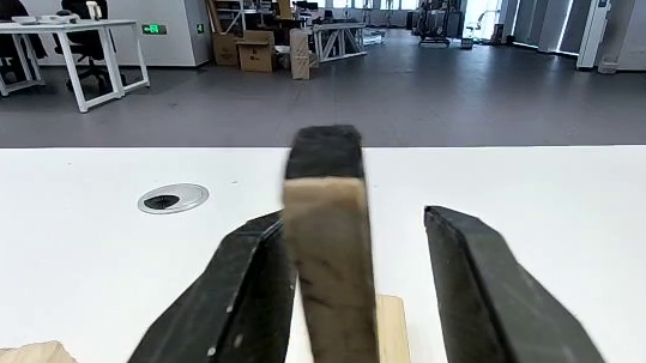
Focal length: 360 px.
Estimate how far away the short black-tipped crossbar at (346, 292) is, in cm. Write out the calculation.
Actual span ≈ 1.3 cm
Endpoints: (302, 296), (374, 290)
Span in the image = √((374 - 302)² + (296 - 290)²) = 72 px
Depth = focal length × actual span / span in the image = 360 × 1.3 / 72 = 6.5 cm
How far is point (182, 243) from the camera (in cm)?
27.4
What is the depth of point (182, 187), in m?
0.354
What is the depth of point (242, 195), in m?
0.343
